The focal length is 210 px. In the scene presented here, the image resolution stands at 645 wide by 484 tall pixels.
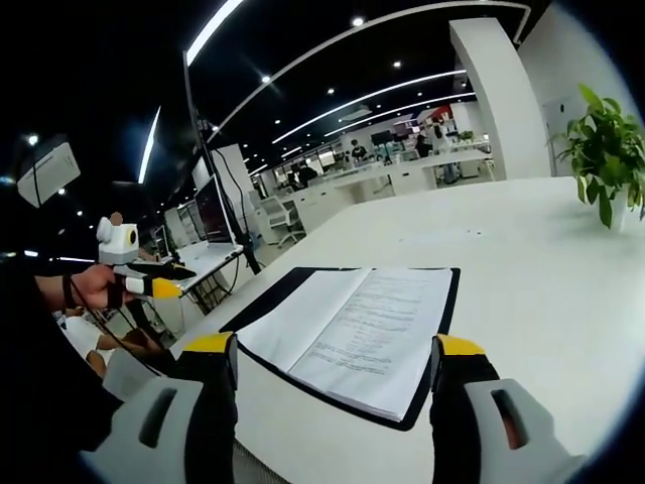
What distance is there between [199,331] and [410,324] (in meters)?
0.548

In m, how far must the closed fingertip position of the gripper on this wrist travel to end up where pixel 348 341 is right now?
0.203

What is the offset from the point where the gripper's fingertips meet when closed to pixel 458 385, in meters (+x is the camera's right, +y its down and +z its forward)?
(0.060, 0.009, -0.049)

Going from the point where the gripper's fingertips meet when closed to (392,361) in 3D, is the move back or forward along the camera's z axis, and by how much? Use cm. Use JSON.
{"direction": "forward", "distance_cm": 11.6}

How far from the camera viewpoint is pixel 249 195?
3.734m

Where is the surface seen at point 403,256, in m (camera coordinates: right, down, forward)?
(0.179, 0.024, 0.504)

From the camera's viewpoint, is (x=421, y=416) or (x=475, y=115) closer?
(x=421, y=416)

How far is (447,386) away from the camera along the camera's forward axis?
0.083m

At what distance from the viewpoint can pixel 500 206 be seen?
0.544m

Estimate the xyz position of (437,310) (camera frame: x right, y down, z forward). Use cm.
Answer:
(16.9, 10.0, 29.7)

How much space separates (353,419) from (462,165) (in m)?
5.082

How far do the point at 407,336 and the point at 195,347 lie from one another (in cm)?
26.6

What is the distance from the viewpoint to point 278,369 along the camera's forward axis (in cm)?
30.1

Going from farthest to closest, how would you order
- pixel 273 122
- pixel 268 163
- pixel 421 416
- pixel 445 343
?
pixel 268 163, pixel 273 122, pixel 421 416, pixel 445 343

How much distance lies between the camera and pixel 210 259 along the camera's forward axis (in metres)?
0.651

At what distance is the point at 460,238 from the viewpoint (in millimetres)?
475

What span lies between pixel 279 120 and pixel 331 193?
319.1cm

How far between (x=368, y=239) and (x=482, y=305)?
456 mm

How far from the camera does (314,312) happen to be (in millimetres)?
416

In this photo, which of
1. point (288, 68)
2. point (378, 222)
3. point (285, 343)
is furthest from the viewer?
point (288, 68)

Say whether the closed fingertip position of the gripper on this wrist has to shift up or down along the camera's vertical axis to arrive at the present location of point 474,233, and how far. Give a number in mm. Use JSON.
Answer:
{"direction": "up", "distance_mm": 96}

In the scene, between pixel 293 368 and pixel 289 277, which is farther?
pixel 289 277

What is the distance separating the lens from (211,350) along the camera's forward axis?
0.369 feet

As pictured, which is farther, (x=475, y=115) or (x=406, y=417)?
(x=475, y=115)

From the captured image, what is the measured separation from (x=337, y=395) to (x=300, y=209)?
3024 mm

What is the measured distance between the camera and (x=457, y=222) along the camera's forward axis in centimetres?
56.1

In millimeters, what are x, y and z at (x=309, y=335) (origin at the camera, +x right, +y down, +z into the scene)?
(-37, 156, 352)
